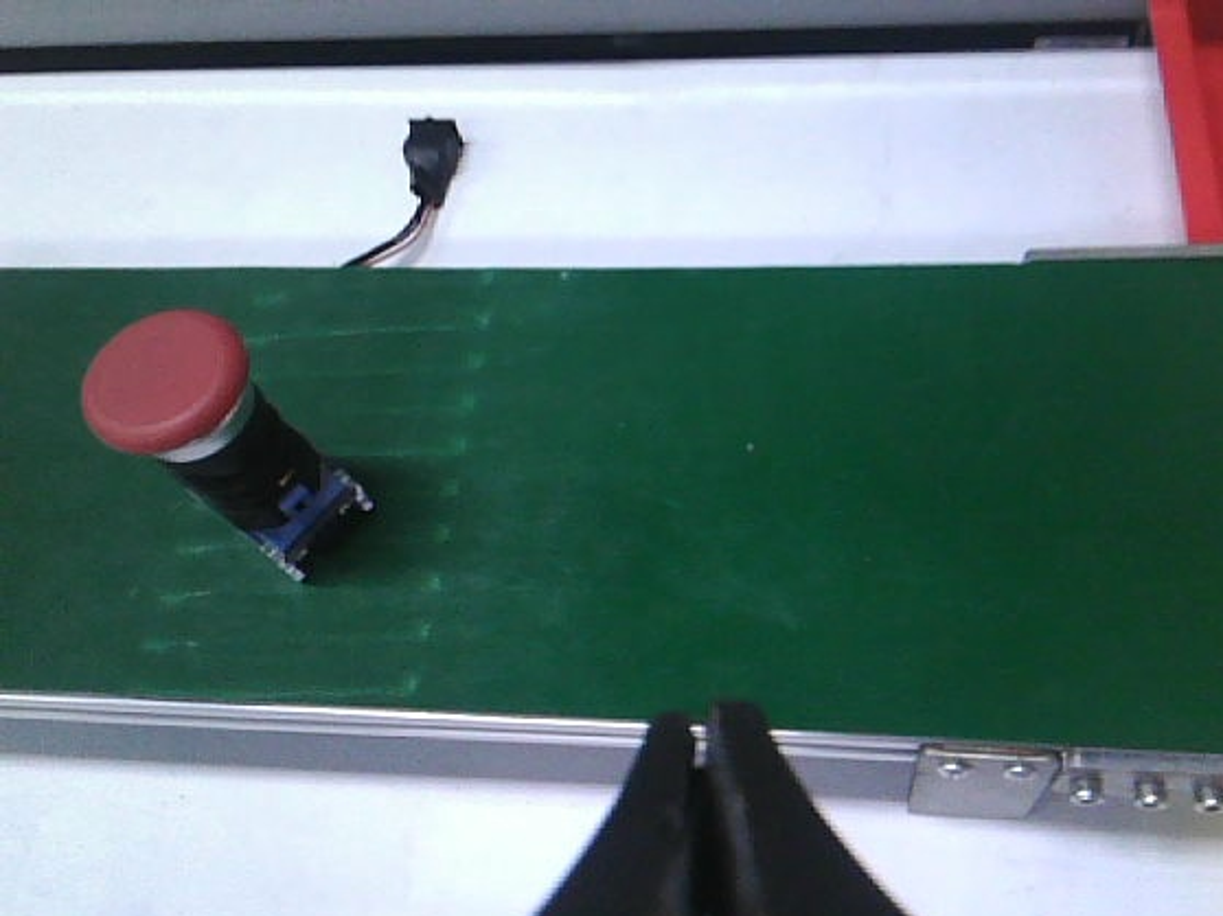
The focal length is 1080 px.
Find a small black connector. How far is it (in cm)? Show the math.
Position in the image: (435, 143)
Edges: (403, 153), (456, 168)
Size in pixels = √((456 - 403)² + (168 - 153)²) = 55 px
True size ≈ 2.2 cm
Depth = focal length × true size / size in pixels = 1080 × 2.2 / 55 = 43.2 cm
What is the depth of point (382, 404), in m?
0.33
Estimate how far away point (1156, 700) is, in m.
0.26
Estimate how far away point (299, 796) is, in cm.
34.5
